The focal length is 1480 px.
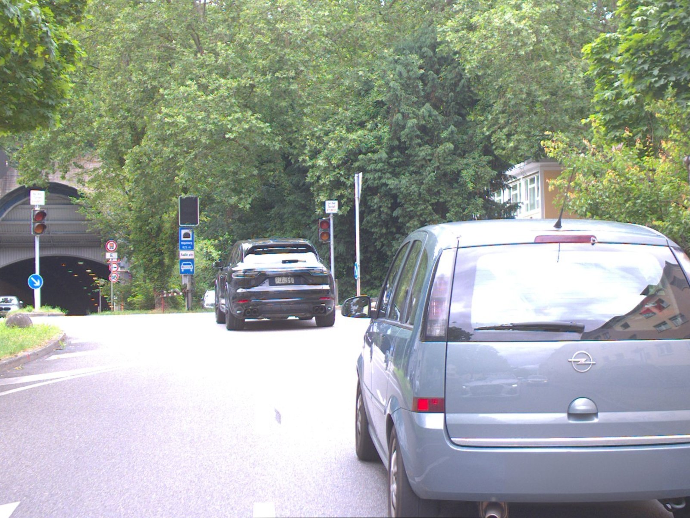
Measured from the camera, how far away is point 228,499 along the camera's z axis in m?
8.71

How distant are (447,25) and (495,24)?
503 cm

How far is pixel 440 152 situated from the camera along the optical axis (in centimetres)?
4676

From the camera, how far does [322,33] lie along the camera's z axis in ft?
163

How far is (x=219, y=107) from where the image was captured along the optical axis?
163 ft

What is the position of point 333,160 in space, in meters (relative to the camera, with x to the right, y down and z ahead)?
(-0.40, -3.25, 48.94)

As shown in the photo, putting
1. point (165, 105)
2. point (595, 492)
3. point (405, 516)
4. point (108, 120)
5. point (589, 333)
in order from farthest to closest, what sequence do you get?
point (108, 120) > point (165, 105) > point (405, 516) > point (589, 333) > point (595, 492)

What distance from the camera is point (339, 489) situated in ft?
29.3

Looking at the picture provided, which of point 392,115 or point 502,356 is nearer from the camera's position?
point 502,356

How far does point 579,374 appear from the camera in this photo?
6260 millimetres

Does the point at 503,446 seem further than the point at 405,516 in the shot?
No

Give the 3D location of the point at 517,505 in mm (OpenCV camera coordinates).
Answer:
(713, 1011, 6106)

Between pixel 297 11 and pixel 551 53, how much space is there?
9034 mm

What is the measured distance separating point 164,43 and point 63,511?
147 feet

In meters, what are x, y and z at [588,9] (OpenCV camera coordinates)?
(7.41, -7.56, 44.96)

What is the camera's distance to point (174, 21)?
51.0 meters

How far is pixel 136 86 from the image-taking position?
57.3 meters

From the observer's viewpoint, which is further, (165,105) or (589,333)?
(165,105)

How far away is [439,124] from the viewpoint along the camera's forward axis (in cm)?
4746

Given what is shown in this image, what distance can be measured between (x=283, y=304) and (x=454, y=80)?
24.6 meters

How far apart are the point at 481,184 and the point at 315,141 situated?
21.1 feet

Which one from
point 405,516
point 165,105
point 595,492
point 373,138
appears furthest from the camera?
point 165,105

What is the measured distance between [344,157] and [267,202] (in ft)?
20.9
